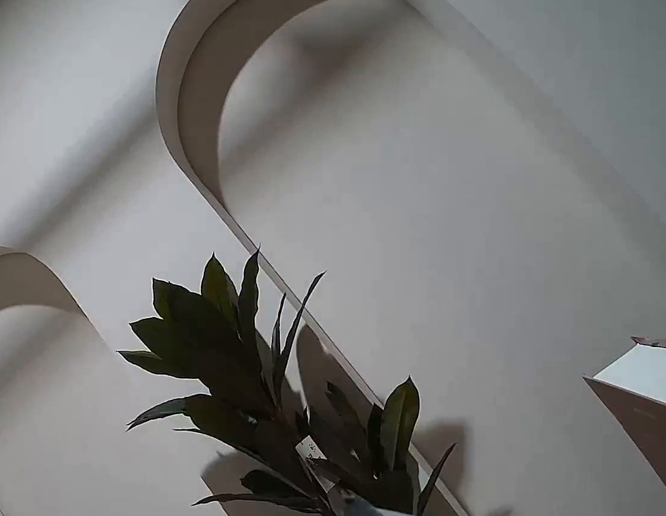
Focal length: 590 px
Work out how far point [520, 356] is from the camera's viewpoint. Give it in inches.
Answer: Maybe 65.6 in.
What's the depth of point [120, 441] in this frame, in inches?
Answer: Roughly 68.2 in from the viewpoint.
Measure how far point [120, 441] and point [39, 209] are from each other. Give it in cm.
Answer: Best guess: 78.3 cm.
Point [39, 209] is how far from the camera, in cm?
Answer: That's 166.7 cm.
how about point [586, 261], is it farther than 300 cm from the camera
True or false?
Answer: False.
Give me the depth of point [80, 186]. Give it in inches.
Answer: The camera is 65.3 in from point [80, 186].
